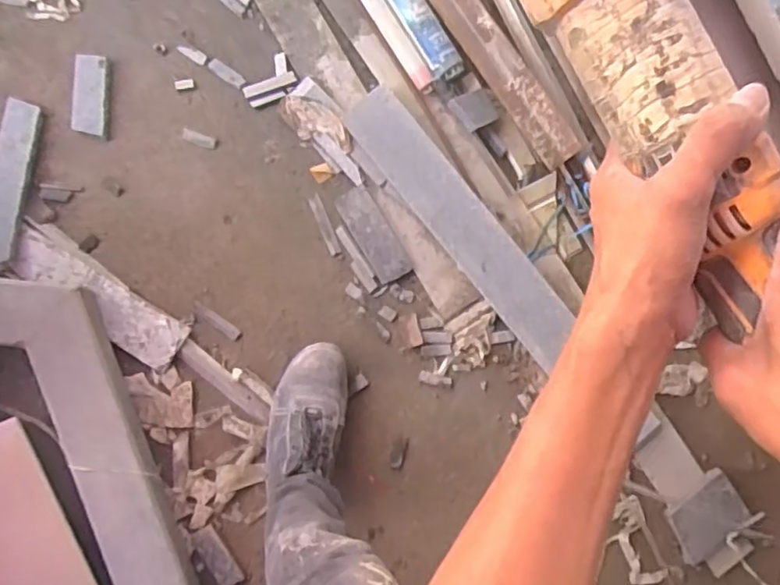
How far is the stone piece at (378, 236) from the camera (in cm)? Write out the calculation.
Endpoints: (348, 191), (399, 278)
Physical size: about 17.5 cm
Apparent size = sqrt((399 - 348)^2 + (278 - 191)^2) = 101 px
Focal length: about 620 px
Depth = focal length * physical size / apparent size = 620 * 17.5 / 101 = 107.4 cm
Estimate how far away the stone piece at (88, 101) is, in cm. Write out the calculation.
Endpoints: (93, 54), (89, 135)
Physical size: about 13.4 cm
Apparent size = sqrt((93 - 89)^2 + (135 - 54)^2) = 81 px
Depth = focal length * physical size / apparent size = 620 * 13.4 / 81 = 102.6 cm
